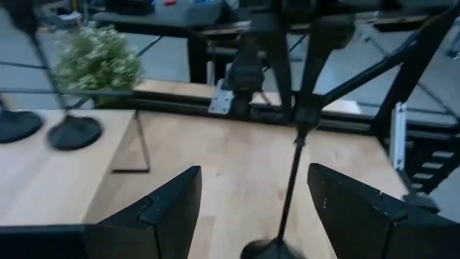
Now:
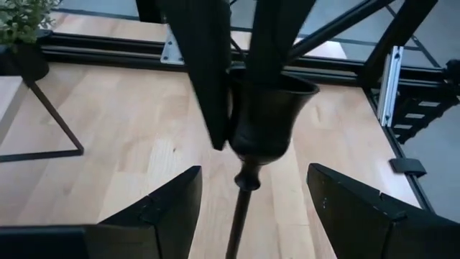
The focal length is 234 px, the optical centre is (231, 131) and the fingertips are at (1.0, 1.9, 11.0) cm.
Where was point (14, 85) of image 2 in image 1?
[127, 118]
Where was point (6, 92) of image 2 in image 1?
[123, 122]
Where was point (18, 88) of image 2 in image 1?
[130, 119]
